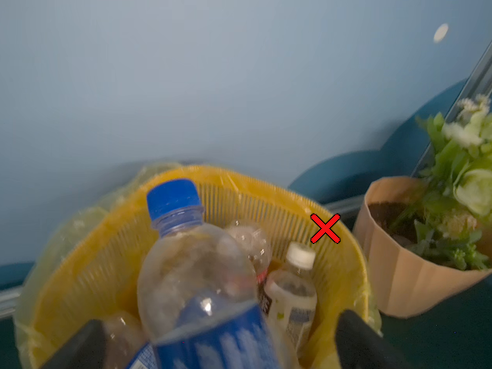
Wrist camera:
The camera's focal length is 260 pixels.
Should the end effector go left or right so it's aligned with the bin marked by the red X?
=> right
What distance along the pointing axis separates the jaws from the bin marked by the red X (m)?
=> 0.160
